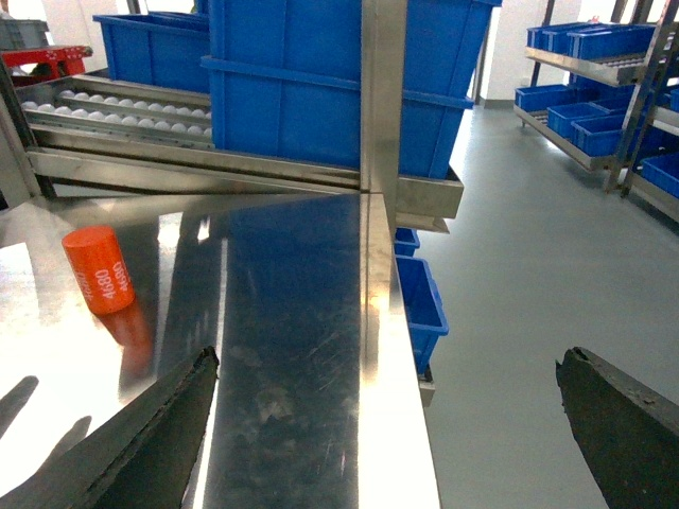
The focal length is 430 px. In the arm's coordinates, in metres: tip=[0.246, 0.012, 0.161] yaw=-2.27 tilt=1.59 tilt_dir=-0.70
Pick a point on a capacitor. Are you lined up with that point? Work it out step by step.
Capacitor: at (98, 270)
Spot straight below the gripper: below the image
Gap right in the image ≈ -0.259 m
Gap up in the image ≈ 0.284 m
Image right, in the arm's axes = (cos(yaw), sin(yaw)) = (cos(-2.27), sin(-2.27)) = (-0.644, -0.765)
Image up, in the arm's axes = (-sin(yaw), cos(yaw)) = (0.765, -0.644)
Move = gap right · image right + gap up · image up = -0.259 · (-0.644, -0.765) + 0.284 · (0.765, -0.644) = (0.384, 0.015) m
New position = tip + move = (0.246, 0.012) + (0.384, 0.015) = (0.630, 0.027) m
Length of the move = √(0.384² + 0.015²) = 0.384 m
Lined up (within 0.02 m)? 0.384 ≥ 0.02, so no
